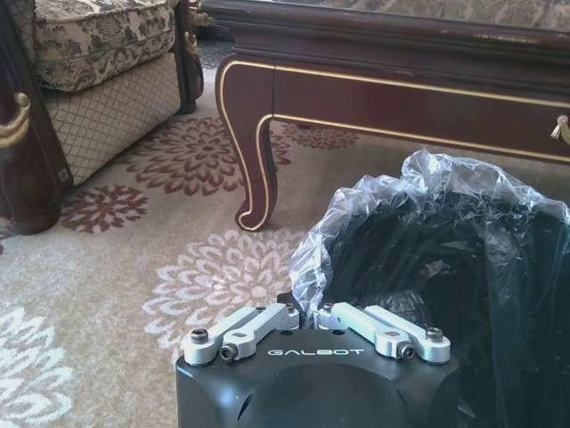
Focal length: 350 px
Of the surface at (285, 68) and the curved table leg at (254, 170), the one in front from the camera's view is the surface at (285, 68).
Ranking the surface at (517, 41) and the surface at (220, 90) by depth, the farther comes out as the surface at (220, 90).
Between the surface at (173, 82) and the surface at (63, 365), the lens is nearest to the surface at (63, 365).
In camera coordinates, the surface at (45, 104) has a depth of 80 cm.
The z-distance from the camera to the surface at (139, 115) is 114 cm.
